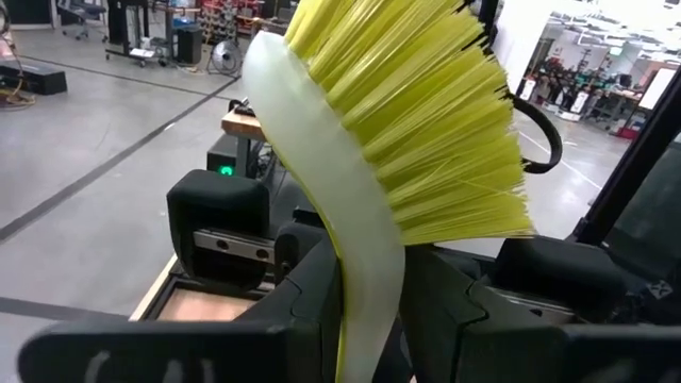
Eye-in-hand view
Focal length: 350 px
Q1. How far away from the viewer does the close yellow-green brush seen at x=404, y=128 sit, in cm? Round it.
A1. Depth: 8 cm.

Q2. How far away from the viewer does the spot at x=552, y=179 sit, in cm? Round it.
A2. Depth: 397 cm.

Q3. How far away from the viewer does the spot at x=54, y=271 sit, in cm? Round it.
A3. Depth: 166 cm.

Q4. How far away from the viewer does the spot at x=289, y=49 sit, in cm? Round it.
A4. Depth: 8 cm.

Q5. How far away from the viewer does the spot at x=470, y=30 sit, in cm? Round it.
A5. Depth: 8 cm.

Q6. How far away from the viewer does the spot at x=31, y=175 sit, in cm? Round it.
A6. Depth: 230 cm.

